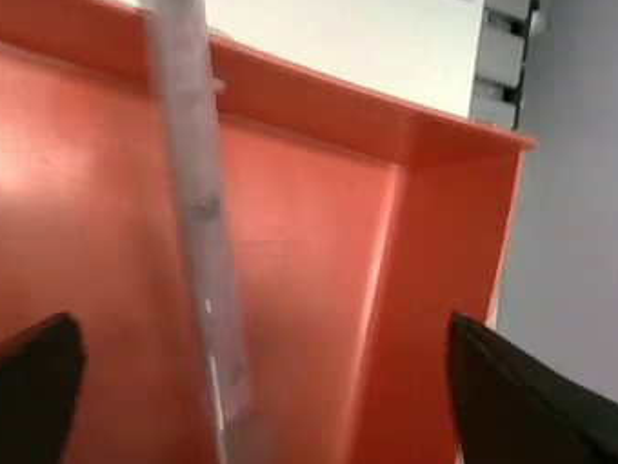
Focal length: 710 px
Question: Give me the depth of pixel (282,86).
A. 191 millimetres B. 88 millimetres C. 40 millimetres
Answer: A. 191 millimetres

Question: How far would I have to move to get from pixel (49,211) to pixel (344,117) in a straight line?
A. 12 millimetres B. 91 millimetres C. 23 millimetres D. 46 millimetres
Answer: B. 91 millimetres

Question: So how far away from us is pixel (480,219) in this picture?
A. 224 millimetres B. 43 millimetres C. 75 millimetres D. 130 millimetres
Answer: A. 224 millimetres

Question: When you look at this picture and think about how far things are from the camera, which would you say is nearer, pixel (389,292) or pixel (344,117)?
A. pixel (389,292) B. pixel (344,117)
Answer: B. pixel (344,117)

Question: Am I right that pixel (49,211) is closer to the camera than pixel (73,395), or not?
A. No B. Yes
Answer: A. No

Question: what depth is pixel (42,404) at
A. 207 millimetres B. 126 millimetres C. 561 millimetres D. 341 millimetres
Answer: B. 126 millimetres

Question: Tell me how far it is between pixel (480,219) and pixel (389,292).
A. 48 millimetres B. 26 millimetres C. 14 millimetres
Answer: A. 48 millimetres

